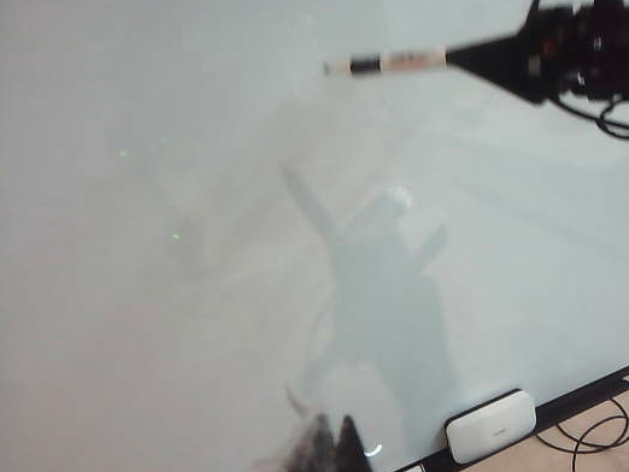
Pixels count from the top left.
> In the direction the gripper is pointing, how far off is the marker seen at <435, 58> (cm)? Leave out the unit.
35.6
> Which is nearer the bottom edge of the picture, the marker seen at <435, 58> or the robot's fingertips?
the robot's fingertips
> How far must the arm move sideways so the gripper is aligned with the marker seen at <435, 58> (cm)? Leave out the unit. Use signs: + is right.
4.4
